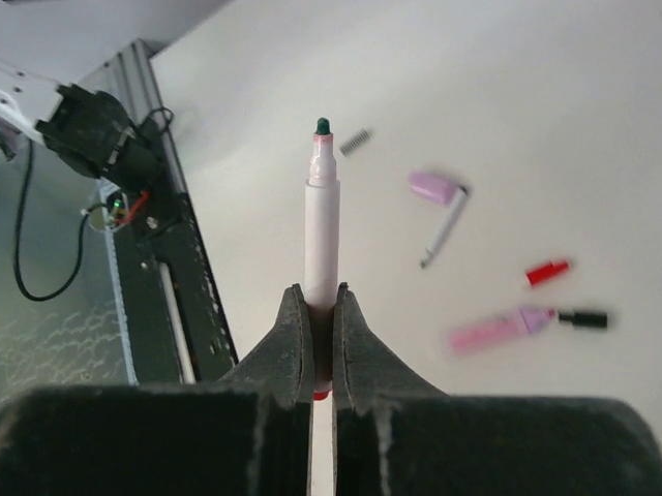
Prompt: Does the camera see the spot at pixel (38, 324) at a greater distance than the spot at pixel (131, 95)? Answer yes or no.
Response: No

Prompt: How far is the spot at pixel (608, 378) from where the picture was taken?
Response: 33.0 centimeters

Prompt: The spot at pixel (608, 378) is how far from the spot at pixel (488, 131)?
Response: 24.7 centimeters

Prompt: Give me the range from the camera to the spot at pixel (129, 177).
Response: 55.8 centimeters

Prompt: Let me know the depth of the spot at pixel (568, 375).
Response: 34.0 centimeters

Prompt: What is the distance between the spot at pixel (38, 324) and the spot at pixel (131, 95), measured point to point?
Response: 37.1 centimeters

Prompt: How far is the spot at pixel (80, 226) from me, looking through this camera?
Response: 61.8 centimeters

